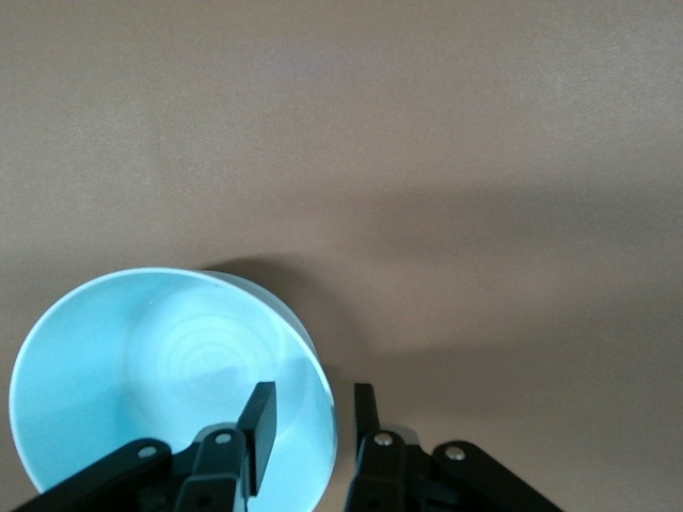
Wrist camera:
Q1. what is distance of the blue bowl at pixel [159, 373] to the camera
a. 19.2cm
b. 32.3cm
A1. a

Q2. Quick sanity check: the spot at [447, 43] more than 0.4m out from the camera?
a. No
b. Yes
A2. a

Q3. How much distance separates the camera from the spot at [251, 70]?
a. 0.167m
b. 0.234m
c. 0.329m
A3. a

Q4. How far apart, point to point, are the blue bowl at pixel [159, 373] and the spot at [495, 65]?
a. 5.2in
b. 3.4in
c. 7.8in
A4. c

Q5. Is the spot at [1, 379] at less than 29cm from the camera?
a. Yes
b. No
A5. a

